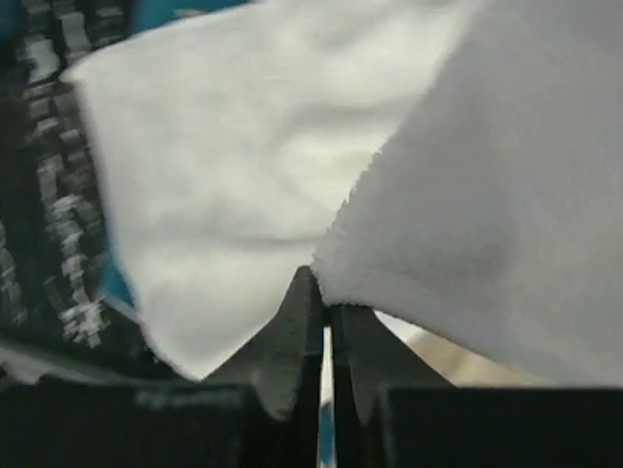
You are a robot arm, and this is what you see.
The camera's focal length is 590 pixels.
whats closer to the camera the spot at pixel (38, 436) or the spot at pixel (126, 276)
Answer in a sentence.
The nearer to the camera, of the spot at pixel (38, 436) and the spot at pixel (126, 276), is the spot at pixel (38, 436).
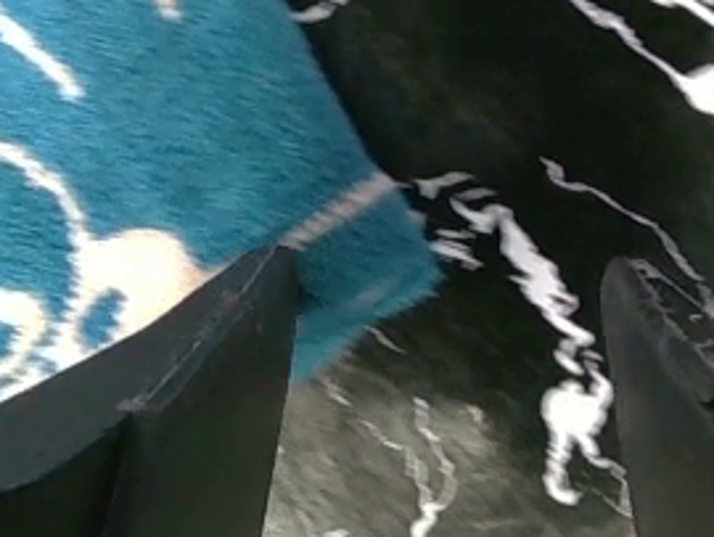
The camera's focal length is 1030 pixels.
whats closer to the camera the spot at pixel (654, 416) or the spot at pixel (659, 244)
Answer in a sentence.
The nearer to the camera, of the spot at pixel (654, 416) and the spot at pixel (659, 244), is the spot at pixel (654, 416).
